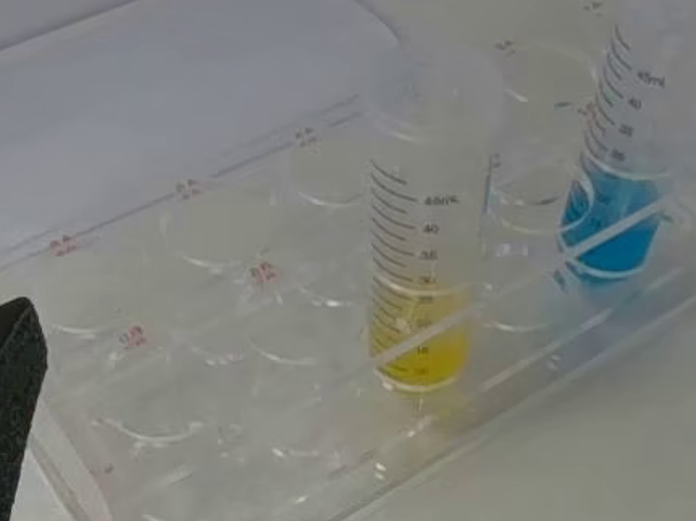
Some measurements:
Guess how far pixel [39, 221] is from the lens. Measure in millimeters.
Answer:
Roughly 369 mm.
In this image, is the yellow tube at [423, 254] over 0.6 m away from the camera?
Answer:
No.
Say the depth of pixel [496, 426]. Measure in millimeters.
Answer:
Roughly 318 mm.
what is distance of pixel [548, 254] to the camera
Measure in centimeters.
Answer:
Roughly 35.4 cm.
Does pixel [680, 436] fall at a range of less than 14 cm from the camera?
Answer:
No.
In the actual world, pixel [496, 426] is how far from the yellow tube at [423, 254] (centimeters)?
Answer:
Roughly 9.3 cm.
